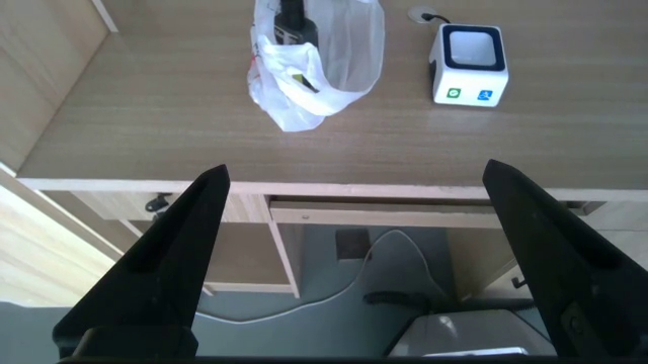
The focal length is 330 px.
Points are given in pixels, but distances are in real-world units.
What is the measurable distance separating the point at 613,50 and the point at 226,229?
3.261 feet

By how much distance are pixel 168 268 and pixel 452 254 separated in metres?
1.093

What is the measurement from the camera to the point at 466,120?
0.483 meters

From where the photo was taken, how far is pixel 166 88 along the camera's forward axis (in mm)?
521

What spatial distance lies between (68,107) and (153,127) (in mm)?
147

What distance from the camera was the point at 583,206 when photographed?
483 mm

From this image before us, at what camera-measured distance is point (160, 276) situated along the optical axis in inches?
3.20

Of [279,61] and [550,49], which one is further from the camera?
[550,49]

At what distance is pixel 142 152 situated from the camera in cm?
45.1

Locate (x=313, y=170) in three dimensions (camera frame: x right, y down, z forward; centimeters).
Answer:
(-1.3, -2.4, 43.4)

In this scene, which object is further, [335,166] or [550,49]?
[550,49]

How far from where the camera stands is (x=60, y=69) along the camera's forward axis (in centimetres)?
49.9

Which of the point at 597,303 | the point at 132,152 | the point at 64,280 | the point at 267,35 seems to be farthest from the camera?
the point at 64,280

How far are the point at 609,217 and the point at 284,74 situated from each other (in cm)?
51.4

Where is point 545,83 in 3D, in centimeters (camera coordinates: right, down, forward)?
(35.5, -16.9, 53.0)

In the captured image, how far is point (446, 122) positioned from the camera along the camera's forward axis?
0.482 metres

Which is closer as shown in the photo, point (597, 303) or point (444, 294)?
point (597, 303)

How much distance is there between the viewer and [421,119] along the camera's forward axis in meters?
0.485

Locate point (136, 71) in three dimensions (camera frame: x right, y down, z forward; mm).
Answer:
(-308, -193, 544)

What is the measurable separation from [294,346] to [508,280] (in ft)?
1.957

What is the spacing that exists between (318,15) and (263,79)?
0.802 feet

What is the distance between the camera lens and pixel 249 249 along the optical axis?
1001 mm

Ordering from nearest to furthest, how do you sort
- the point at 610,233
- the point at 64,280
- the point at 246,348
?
the point at 610,233 → the point at 64,280 → the point at 246,348
